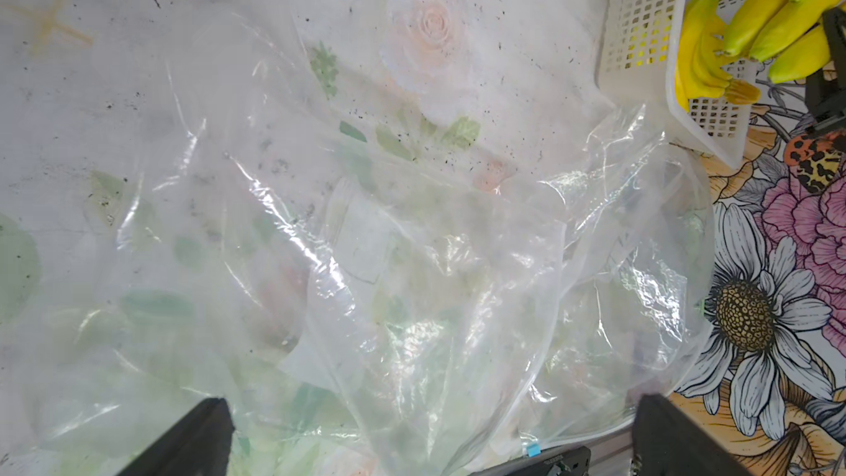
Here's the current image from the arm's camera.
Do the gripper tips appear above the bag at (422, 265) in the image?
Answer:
no
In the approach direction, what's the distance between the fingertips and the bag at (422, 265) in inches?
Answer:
9.2 in
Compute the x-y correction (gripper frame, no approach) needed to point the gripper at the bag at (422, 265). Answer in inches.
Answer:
0.5 in left, 5.2 in down
